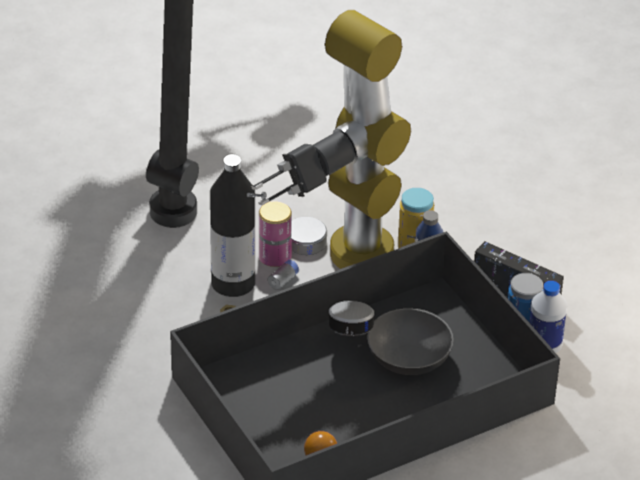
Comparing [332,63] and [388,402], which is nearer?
[388,402]

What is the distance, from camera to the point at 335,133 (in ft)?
14.08

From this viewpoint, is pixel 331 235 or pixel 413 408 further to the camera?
pixel 331 235

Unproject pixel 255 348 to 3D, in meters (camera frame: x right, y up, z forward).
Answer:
(-0.123, -0.207, 4.387)

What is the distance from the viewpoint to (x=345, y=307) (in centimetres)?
435.3

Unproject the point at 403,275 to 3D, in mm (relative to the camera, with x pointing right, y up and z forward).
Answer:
(163, -69, 4482)

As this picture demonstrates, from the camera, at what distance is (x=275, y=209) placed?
4510 millimetres

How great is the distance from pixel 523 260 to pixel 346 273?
1.158 feet

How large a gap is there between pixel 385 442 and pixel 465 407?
0.17m

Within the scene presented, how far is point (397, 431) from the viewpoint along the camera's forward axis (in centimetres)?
410.2

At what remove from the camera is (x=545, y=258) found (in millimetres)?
4601

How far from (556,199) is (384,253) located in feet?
1.62

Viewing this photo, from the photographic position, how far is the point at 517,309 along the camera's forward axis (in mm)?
4395

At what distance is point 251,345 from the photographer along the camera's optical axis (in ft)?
14.37

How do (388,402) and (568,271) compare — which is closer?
(388,402)

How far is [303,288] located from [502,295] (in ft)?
1.24

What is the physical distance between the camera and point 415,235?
4.55 meters
